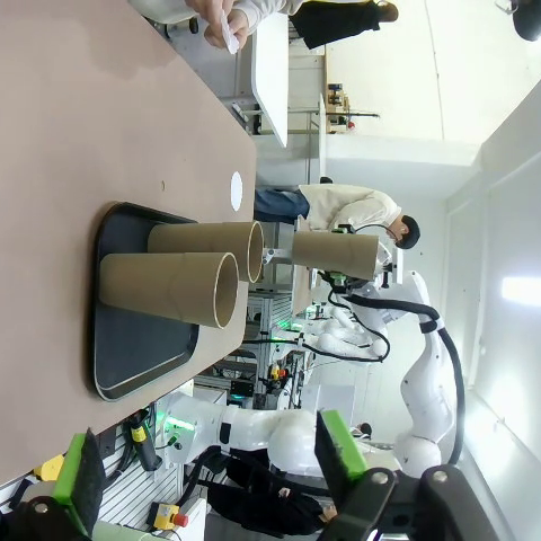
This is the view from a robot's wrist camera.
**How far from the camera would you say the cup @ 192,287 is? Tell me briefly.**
From the viewpoint of this photo, the cup @ 192,287 is 427 mm away.

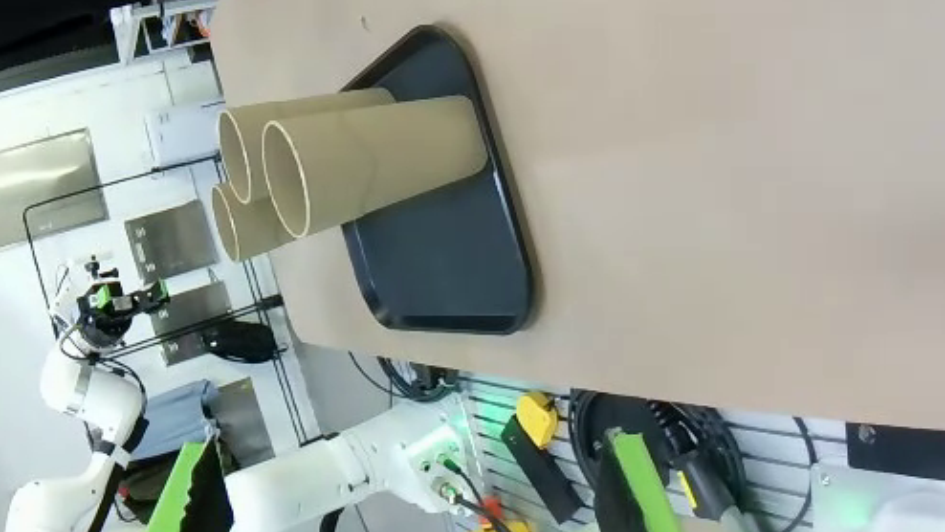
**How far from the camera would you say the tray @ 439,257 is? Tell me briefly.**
From the viewpoint of this photo, the tray @ 439,257 is 651 mm away.

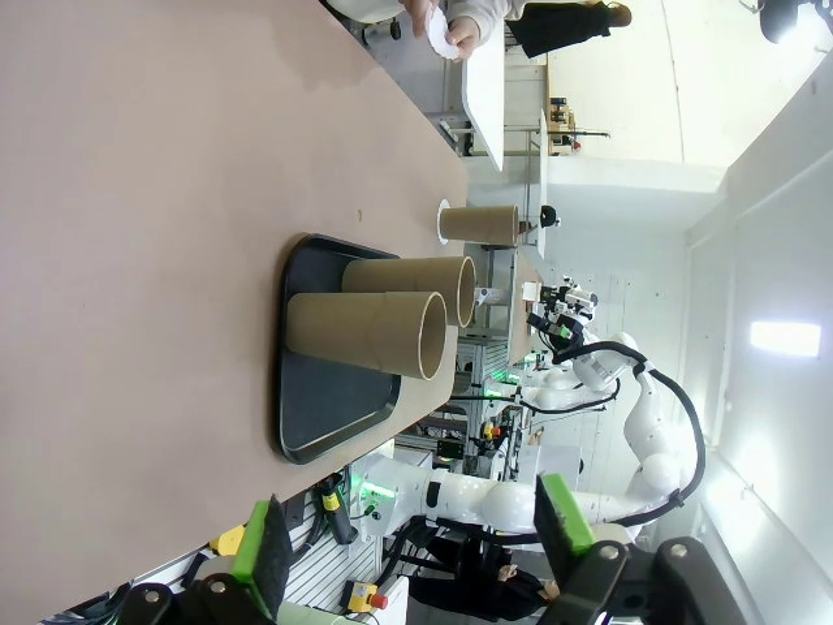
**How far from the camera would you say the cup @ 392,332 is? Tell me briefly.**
From the viewpoint of this photo, the cup @ 392,332 is 427 mm away.

